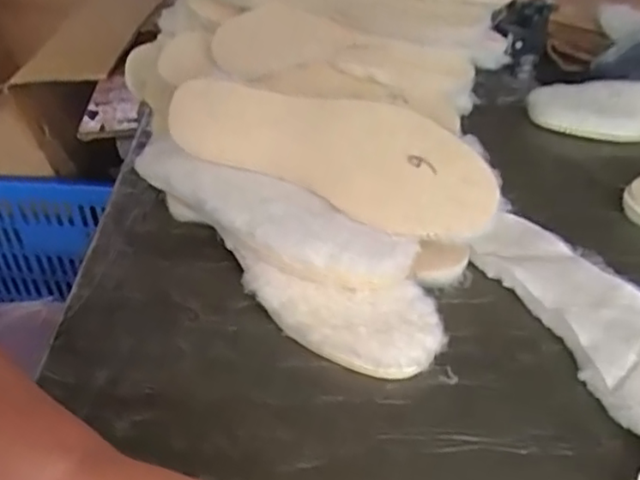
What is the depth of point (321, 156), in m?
0.499
